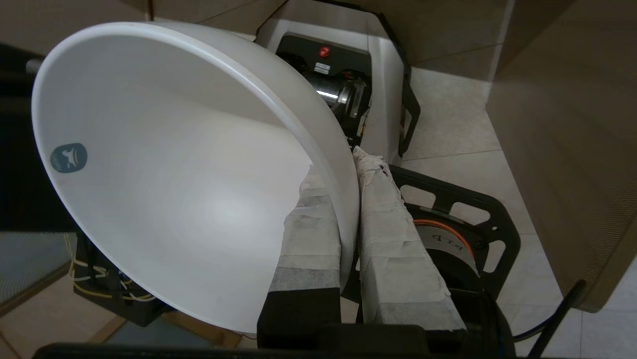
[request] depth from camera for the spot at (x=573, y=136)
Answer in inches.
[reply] About 16.1 inches.
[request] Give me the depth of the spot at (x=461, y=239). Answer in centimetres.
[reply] About 32.9 centimetres.
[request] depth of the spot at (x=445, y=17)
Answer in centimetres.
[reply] About 93.5 centimetres.
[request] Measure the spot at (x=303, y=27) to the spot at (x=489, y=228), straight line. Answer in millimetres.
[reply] About 765 millimetres.
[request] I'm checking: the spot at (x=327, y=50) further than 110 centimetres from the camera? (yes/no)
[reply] No.
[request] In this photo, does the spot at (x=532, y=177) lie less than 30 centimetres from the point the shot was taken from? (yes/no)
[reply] No.
